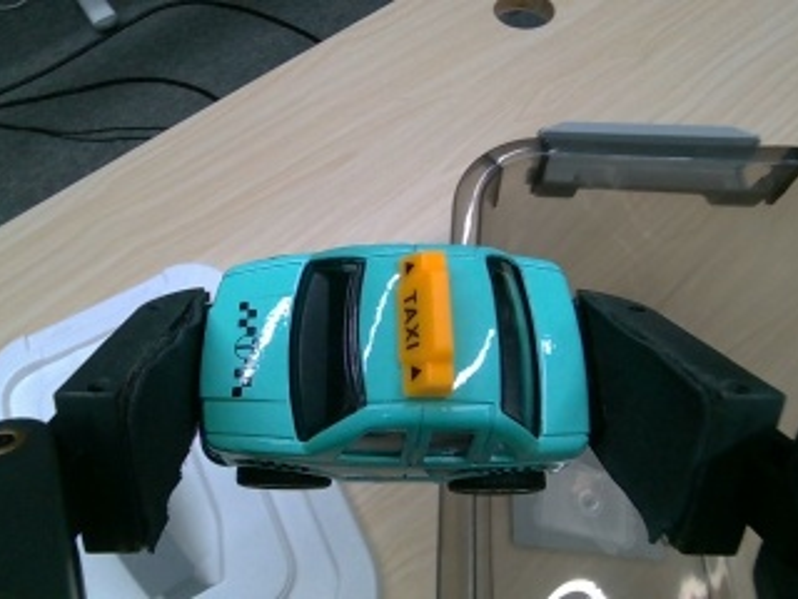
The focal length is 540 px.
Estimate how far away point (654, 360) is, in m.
0.076
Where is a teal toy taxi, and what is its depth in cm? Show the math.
Pixel: (395, 358)
Endpoints: (200, 364), (584, 364)
Apparent span = 584 - 200 = 384 px
True span ≈ 6.2 cm
Distance = focal length * true span / apparent span = 540 * 6.2 / 384 = 8.7 cm
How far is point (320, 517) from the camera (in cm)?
27.3
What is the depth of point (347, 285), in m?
0.087
